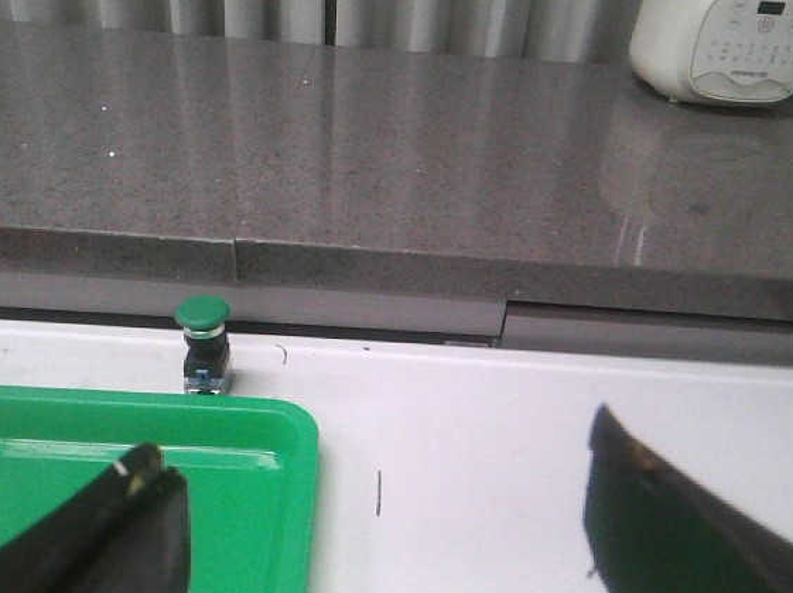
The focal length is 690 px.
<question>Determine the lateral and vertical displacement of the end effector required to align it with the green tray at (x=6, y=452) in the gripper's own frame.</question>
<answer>Go 25.0 centimeters to the left and 19.4 centimeters down.</answer>
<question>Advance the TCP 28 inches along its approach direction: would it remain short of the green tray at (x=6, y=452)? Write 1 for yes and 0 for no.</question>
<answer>0</answer>
